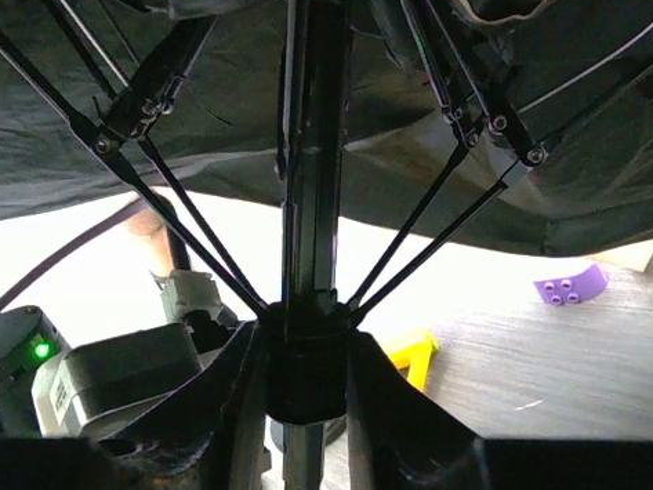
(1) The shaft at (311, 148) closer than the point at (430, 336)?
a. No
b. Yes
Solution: b
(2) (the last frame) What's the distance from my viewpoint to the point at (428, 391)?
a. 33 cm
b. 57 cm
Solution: b
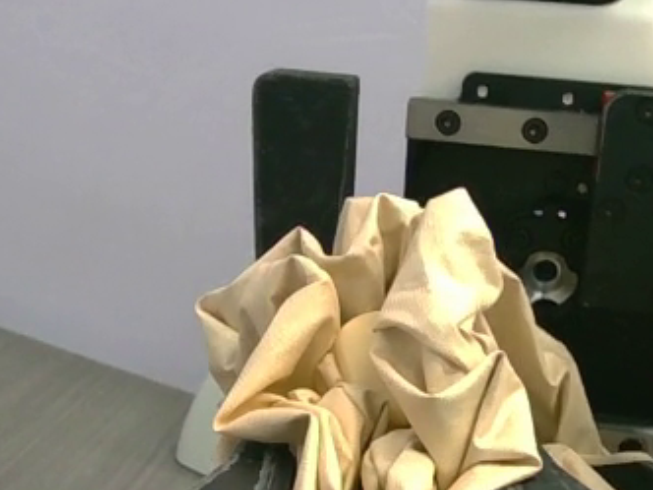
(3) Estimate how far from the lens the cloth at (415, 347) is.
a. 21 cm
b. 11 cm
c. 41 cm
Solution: b
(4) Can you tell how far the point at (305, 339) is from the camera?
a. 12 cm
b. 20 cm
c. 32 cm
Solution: a
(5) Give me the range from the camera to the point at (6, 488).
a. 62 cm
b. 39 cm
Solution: a
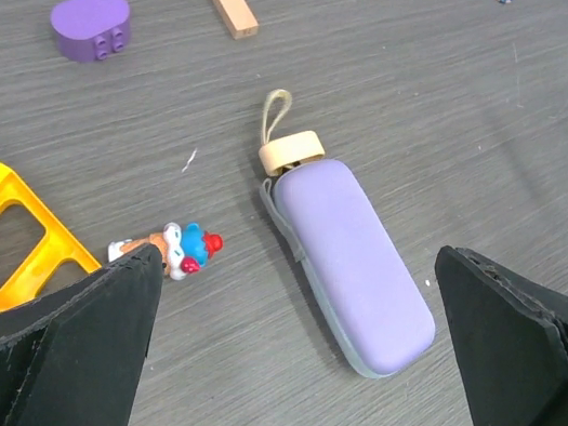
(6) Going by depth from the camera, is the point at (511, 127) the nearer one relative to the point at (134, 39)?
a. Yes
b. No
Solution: b
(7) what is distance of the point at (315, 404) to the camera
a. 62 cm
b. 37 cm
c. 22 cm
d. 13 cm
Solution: b
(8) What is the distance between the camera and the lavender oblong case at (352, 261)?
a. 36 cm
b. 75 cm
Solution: a
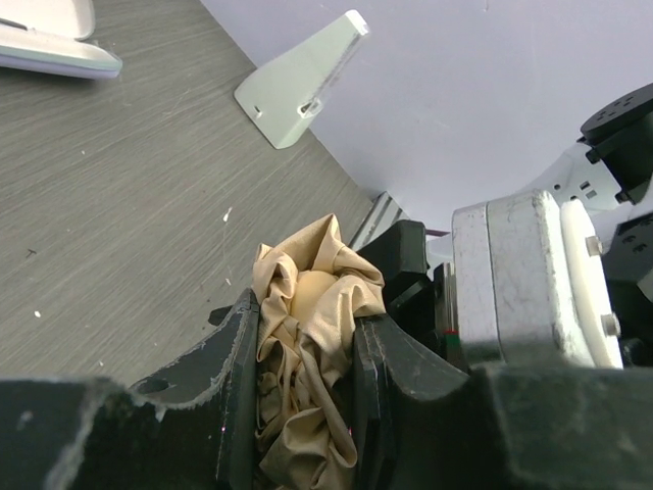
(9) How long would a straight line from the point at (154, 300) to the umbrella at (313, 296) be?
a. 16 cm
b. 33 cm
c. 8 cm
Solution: b
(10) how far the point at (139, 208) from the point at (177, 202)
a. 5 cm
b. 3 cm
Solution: a
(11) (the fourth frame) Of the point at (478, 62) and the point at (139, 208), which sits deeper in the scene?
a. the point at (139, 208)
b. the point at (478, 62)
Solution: b
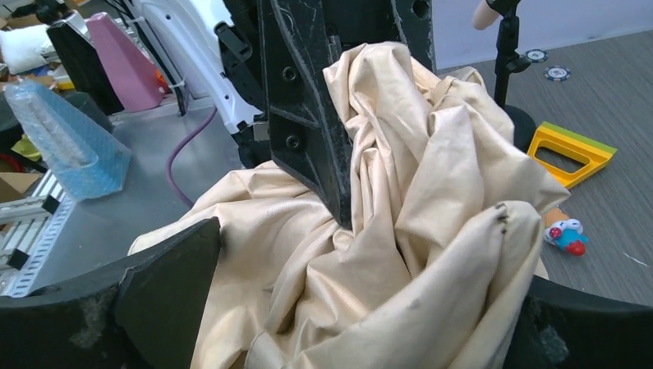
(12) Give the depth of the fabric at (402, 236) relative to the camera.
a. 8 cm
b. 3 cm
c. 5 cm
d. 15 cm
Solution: a
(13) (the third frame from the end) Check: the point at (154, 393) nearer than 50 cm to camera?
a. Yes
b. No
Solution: a
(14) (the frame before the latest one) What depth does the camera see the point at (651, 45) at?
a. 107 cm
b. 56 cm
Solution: b
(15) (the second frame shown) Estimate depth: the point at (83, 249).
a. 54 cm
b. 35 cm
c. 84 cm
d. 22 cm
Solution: c
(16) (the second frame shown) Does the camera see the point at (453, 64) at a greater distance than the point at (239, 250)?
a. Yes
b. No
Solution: b
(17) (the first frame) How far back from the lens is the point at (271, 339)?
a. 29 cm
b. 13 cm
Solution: b
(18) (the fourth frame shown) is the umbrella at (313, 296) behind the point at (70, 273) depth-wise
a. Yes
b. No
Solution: b
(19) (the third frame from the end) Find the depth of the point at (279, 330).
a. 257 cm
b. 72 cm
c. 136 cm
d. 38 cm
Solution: d
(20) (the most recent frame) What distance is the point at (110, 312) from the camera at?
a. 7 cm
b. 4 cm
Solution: a
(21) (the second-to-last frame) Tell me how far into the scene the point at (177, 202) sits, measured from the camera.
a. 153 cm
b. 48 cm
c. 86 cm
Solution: b
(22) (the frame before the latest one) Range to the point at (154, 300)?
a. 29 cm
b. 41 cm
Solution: b
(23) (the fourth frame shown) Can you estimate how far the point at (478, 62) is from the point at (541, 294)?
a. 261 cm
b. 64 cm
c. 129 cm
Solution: b
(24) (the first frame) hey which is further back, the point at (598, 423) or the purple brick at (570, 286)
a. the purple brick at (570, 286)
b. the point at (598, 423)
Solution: a
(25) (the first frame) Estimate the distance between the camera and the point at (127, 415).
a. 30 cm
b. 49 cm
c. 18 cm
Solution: c
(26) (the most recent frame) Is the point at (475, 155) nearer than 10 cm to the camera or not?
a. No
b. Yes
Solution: b
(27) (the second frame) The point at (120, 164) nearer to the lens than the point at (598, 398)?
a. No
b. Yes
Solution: a
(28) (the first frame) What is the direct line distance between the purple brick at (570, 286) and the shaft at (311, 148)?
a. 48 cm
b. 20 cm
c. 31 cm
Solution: a
